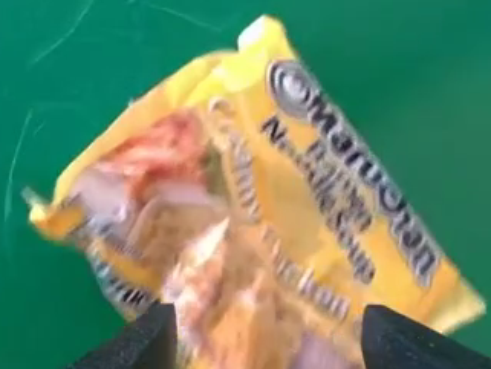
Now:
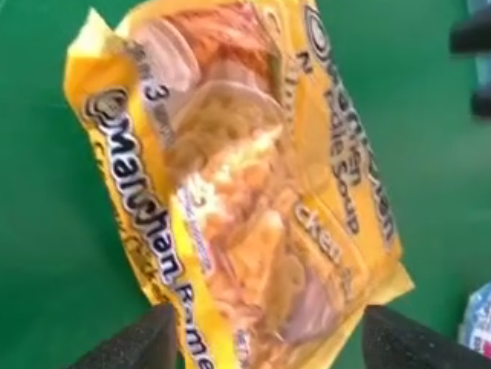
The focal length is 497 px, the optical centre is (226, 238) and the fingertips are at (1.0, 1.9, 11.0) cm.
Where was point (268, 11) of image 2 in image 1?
[215, 101]
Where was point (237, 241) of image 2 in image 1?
[213, 322]
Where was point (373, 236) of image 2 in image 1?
[399, 275]
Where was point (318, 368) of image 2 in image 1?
out of view
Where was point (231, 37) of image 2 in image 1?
[156, 159]
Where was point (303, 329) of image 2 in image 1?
out of view
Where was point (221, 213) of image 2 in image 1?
[194, 301]
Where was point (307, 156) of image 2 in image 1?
[287, 223]
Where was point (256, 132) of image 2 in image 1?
[208, 228]
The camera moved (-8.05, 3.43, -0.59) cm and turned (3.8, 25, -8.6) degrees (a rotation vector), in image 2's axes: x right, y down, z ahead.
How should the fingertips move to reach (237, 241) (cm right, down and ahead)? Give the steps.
In image 1: (213, 322)
Lens distortion: small
With the camera's turn undone = (213, 322) rotated by (-3.8, -25, 8.6) degrees = (-41, 348)
Disparity in x = -41 - 237 = -278 px
Pixels from centre = -41 - 226 = -267 px
Depth = (focal length · move right - pixels from centre · move ahead) / disparity = (497 · (-8.05) - (-267) · (-0.59)) / (-278) = (-4000.85 - 157.53) / (-278) = -4158.38 / (-278) = 15.0 cm
Right of the camera = (x - centre x) · depth / focal length = (237 - 226) · 15.0 / 497 = 0.3 cm
Down from the camera = (y - centre y) · depth / focal length = (241 - 238) · 15.0 / 497 = 0.1 cm
Offset = (right, down, depth) - fingertips = (0.3, 0.1, 15.0) - (1.0, 1.9, 11.0) = (-0.7, -1.8, 4.0) cm
Would closing now pinch that exact spot? no
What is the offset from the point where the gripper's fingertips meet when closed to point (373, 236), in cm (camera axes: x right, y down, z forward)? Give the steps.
In image 1: (399, 275)
Lens distortion: small
With the camera's turn undone = (399, 275) rotated by (-3.8, -25, 8.6) degrees = (167, 315)
Disparity in x = 167 - 373 = -206 px
Pixels from centre = 167 - 226 = -59 px
Depth = (focal length · move right - pixels from centre · move ahead) / disparity = (497 · (-8.05) - (-59) · (-0.59)) / (-206) = (-4000.85 - 34.81) / (-206) = -4035.66 / (-206) = 19.6 cm
Right of the camera = (x - centre x) · depth / focal length = (373 - 226) · 19.6 / 497 = 5.8 cm
Down from the camera = (y - centre y) · depth / focal length = (236 - 238) · 19.6 / 497 = -0.1 cm
Offset = (right, down, depth) - fingertips = (5.8, -0.1, 19.6) - (1.0, 1.9, 11.0) = (4.8, -2.0, 8.6) cm
Would closing now pinch that exact spot? no
